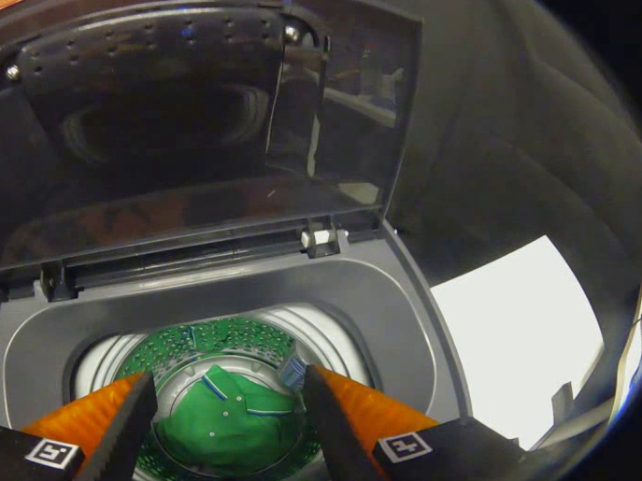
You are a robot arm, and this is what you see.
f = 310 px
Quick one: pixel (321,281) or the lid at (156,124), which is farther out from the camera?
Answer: pixel (321,281)
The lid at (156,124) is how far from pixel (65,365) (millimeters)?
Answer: 247 millimeters
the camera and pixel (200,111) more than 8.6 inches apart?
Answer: no
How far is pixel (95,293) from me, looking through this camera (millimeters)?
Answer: 181 millimeters
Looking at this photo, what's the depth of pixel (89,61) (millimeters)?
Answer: 93 millimeters
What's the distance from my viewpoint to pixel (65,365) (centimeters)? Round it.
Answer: 18 centimeters
